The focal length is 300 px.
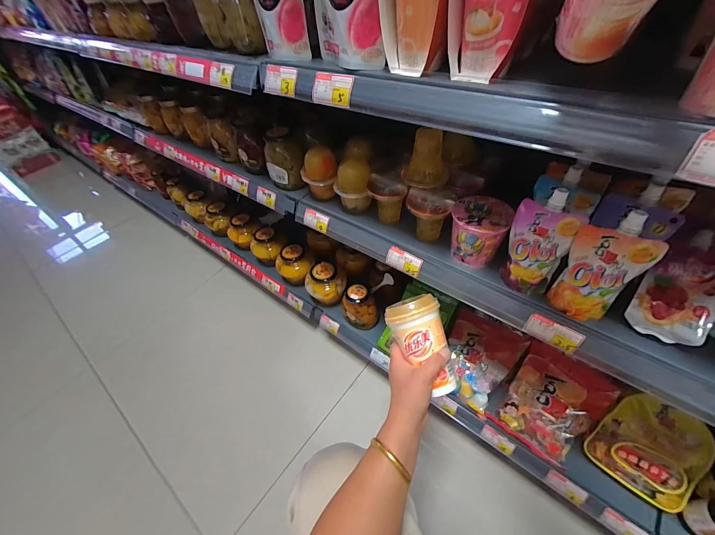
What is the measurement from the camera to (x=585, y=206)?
44.3cm

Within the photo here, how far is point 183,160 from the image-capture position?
3.392 feet

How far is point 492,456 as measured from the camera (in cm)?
79.0

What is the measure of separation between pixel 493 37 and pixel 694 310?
425 millimetres

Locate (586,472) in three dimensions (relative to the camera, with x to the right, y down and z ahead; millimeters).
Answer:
(493, 442, 651)

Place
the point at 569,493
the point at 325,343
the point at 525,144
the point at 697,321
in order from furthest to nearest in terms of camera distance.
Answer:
the point at 325,343 → the point at 569,493 → the point at 697,321 → the point at 525,144

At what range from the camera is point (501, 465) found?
779 mm

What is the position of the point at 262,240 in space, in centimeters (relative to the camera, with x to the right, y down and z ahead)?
(-34.4, -9.6, 109.3)

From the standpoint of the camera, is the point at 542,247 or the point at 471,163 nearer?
the point at 542,247

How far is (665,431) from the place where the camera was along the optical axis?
0.59m

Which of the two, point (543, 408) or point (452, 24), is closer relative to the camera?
point (452, 24)

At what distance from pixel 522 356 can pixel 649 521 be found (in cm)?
35.8

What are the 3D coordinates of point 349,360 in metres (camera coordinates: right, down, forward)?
(-0.030, 0.350, 1.134)

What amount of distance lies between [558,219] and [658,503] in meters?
0.63

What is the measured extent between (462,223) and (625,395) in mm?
540

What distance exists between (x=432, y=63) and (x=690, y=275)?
441 mm

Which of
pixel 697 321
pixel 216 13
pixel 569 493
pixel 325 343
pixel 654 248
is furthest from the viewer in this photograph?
pixel 325 343

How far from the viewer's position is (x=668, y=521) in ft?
1.91

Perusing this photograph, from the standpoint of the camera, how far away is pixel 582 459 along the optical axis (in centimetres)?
66.0

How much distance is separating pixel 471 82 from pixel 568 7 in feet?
0.34

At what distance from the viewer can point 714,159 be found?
0.24 m

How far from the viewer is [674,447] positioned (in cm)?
57.6

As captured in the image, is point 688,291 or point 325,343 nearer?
point 688,291
